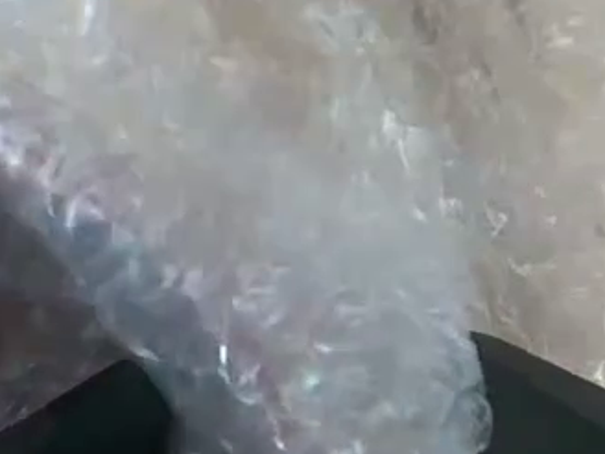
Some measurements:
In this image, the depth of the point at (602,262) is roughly 0.138 metres.
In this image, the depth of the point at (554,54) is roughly 0.139 metres.
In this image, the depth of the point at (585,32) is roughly 0.143 metres.
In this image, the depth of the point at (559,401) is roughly 0.078 metres.
